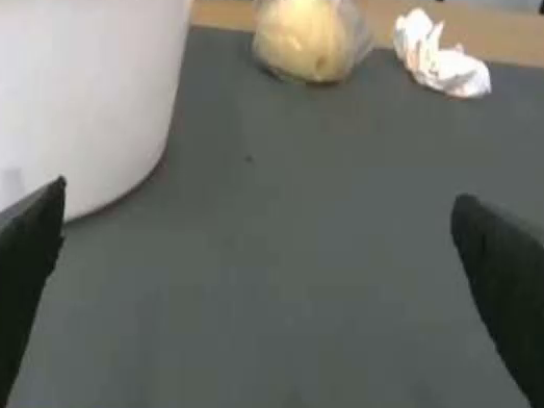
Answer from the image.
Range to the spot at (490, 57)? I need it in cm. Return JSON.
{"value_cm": 56.9}
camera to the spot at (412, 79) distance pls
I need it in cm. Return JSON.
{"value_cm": 46.6}
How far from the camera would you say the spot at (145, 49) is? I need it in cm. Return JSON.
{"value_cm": 22.5}
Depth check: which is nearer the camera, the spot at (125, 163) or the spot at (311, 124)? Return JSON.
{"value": "spot at (125, 163)"}
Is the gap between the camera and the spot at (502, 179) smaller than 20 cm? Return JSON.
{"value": false}
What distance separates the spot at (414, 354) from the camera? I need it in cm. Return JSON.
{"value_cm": 20.9}
